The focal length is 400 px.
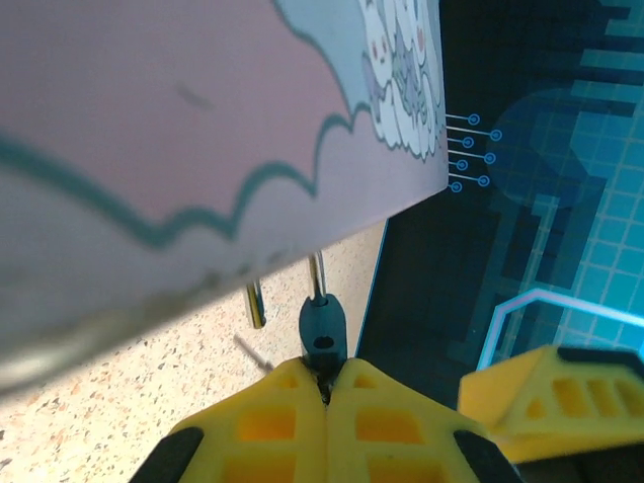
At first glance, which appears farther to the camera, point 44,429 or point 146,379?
point 146,379

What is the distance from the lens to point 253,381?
0.30 metres

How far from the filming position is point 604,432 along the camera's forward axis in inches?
4.29

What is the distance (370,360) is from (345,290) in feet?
0.98

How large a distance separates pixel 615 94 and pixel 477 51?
207 millimetres

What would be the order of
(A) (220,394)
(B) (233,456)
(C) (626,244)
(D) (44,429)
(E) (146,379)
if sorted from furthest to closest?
(C) (626,244)
(A) (220,394)
(E) (146,379)
(D) (44,429)
(B) (233,456)

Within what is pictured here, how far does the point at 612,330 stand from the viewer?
1.940ft

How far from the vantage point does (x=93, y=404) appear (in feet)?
0.52

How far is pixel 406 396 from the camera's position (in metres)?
0.07

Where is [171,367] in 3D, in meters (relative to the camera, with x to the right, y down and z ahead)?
(-0.077, 0.064, 0.201)

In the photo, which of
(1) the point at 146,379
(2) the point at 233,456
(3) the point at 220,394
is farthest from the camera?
(3) the point at 220,394

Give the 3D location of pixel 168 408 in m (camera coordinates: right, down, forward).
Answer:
(-0.081, 0.089, 0.208)

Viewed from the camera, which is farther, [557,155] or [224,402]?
[557,155]

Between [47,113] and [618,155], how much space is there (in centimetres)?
71.0

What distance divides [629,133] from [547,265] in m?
0.22

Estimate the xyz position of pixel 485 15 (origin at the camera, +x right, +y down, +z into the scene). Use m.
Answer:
(0.257, -0.355, 0.612)

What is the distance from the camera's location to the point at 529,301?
63.3 cm

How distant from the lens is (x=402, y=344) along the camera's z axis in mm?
720

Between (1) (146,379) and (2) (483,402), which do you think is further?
(1) (146,379)

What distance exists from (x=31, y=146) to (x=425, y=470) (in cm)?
6.4

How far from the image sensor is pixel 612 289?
0.59 meters

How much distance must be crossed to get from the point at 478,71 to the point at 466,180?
0.17 metres

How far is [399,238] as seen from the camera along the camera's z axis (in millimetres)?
700
